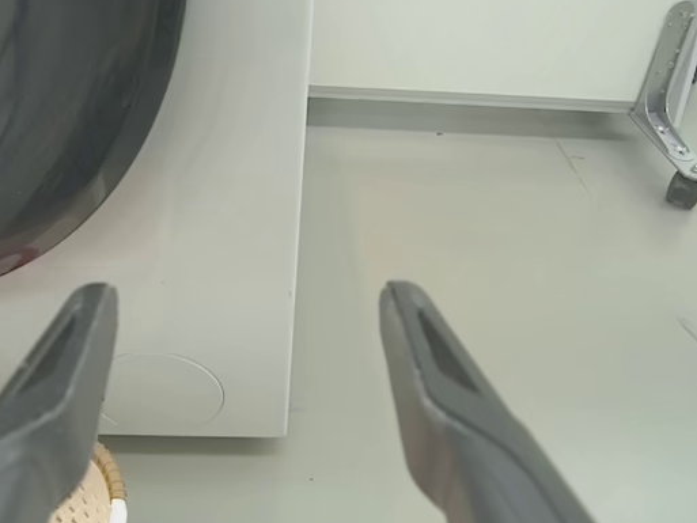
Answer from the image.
### So how far away from us is the point at column 252, row 382 in this picture? (Unit: cm) Roughly is fine.
56

### Report the depth value at the point at column 617, row 440. (Unit: cm) Roughly is fine.
68

### Estimate how far from the lens the point at column 79, row 348 is. (Unit: cm) Roughly is fine.
9

### Let me know the depth of the point at column 99, row 33. (Unit: cm) Roughly is fine.
34

### For this image, is the camera closer to the point at column 650, row 264 or not, when compared with the point at column 680, row 476? True or false?
false

### Depth of the point at column 48, row 200 from the viewer? (Unit: cm) Roughly is fine.
39

### What's the straight distance from the point at column 99, row 33 over to the point at column 79, row 348? (Unit: cm) Roughly is fine.
30

### Could you tell me how far apart the point at column 680, row 476 and the point at column 650, row 264 really are? (Unit: cm) Roughly is fine.
34

